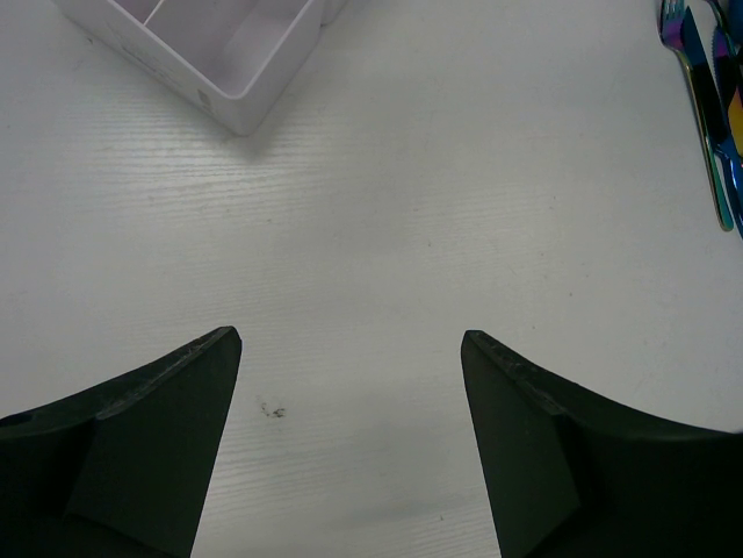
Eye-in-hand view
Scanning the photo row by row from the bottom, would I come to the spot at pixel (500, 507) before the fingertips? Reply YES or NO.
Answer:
YES
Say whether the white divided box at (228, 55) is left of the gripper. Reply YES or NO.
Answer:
YES
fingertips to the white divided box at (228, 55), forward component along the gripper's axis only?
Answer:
220 mm
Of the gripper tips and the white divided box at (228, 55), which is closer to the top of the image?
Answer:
the white divided box at (228, 55)
